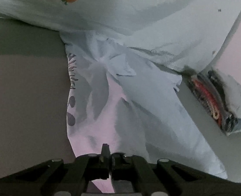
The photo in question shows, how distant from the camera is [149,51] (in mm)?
750

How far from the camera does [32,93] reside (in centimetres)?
30.0

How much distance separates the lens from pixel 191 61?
2.739 feet

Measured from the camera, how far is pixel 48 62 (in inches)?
16.06

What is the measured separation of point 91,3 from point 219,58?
31.89 inches

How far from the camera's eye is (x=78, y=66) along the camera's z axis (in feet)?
1.345

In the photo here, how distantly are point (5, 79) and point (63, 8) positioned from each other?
39.3 centimetres

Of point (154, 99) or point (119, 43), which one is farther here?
point (119, 43)

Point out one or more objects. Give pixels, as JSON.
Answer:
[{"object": "pale garment", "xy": [133, 103]}]

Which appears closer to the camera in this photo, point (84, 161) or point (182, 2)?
point (84, 161)

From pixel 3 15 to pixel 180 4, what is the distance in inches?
29.56

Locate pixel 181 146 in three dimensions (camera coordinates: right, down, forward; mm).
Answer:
(151, 117, 369)

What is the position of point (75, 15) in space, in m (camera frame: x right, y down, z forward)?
(-0.172, -0.327, 0.571)

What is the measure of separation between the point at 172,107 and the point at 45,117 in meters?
0.377

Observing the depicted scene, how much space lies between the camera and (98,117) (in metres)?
0.298

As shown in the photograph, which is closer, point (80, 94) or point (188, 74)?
point (80, 94)

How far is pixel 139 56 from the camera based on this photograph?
0.709 meters

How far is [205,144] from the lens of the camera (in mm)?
421
